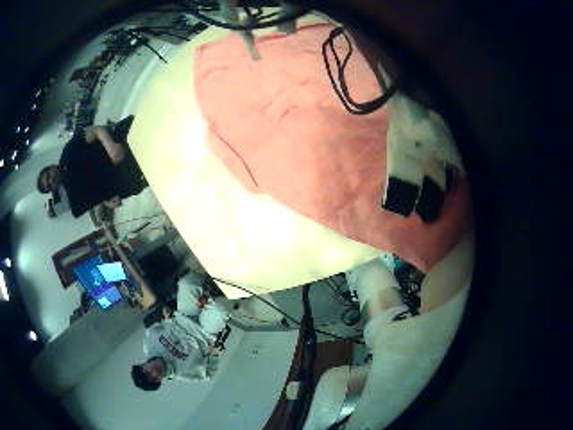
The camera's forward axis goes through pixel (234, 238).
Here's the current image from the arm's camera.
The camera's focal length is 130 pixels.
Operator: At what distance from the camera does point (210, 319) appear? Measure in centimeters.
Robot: 88.3 cm
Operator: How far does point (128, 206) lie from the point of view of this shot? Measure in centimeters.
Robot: 219.6 cm
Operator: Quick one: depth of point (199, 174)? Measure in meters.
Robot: 0.299 m
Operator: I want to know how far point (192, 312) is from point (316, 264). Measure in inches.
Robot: 40.9 in
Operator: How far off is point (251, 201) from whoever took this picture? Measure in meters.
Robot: 0.271 m
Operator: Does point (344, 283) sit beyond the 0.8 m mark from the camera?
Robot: No
